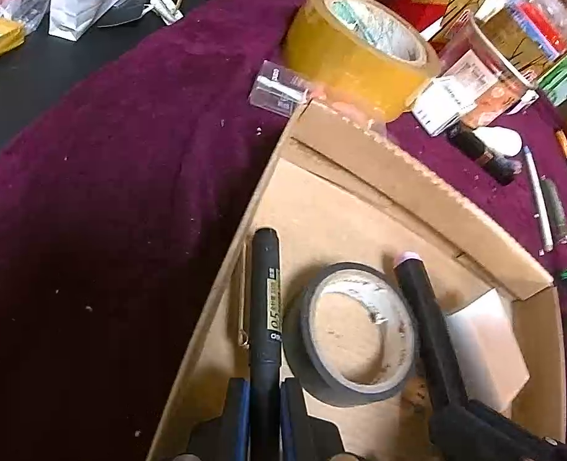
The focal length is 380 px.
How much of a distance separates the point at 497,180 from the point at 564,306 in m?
0.13

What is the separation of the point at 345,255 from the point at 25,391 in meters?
0.15

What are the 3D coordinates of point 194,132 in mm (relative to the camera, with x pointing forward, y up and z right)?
(183, 50, -44)

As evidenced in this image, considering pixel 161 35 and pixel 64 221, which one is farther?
pixel 161 35

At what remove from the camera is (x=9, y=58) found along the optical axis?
0.53 metres

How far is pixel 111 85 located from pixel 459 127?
26.4 centimetres

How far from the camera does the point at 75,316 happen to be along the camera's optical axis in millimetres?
122

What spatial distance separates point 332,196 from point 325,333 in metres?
0.08

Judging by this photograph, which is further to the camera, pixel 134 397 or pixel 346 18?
pixel 346 18

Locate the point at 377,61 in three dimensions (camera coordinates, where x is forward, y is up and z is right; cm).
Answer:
(21.6, 10.7, 5.8)

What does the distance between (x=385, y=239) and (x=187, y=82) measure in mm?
139

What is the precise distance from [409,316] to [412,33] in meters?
0.23

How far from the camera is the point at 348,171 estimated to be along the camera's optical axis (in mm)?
199

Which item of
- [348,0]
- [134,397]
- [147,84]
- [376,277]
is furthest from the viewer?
[348,0]

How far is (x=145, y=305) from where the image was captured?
13.6 cm

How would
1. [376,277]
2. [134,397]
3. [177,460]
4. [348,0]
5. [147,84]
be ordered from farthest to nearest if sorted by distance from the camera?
[348,0] → [147,84] → [376,277] → [134,397] → [177,460]

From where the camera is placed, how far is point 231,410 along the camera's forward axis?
93 millimetres

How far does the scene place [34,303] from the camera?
0.12 meters

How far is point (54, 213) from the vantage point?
0.14 m

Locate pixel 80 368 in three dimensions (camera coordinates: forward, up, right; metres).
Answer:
(0.114, -0.047, -0.072)

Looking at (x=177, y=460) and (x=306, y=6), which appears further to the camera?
(x=306, y=6)

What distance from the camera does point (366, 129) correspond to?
18.0cm

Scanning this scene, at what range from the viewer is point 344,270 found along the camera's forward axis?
0.511 ft
